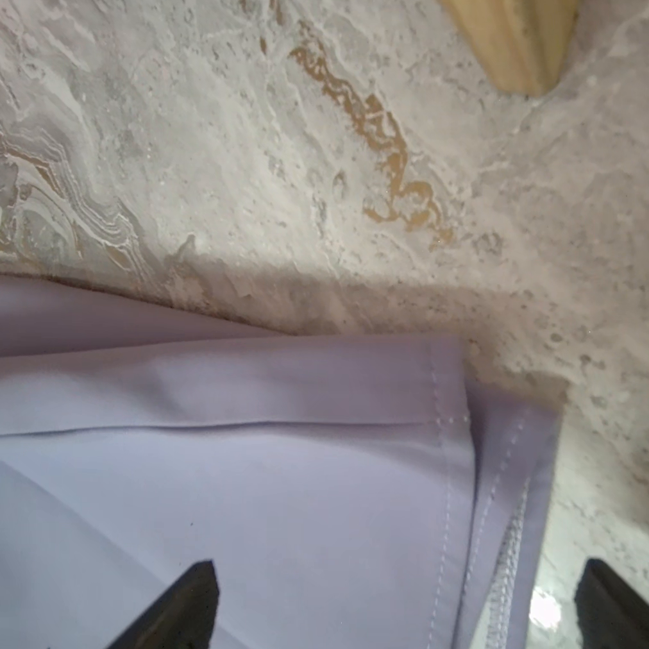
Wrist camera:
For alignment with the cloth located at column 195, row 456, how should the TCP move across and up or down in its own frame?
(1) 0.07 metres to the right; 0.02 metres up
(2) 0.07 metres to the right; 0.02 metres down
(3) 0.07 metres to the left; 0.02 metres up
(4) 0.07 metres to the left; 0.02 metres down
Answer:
4
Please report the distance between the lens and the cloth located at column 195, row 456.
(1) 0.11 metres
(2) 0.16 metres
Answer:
2
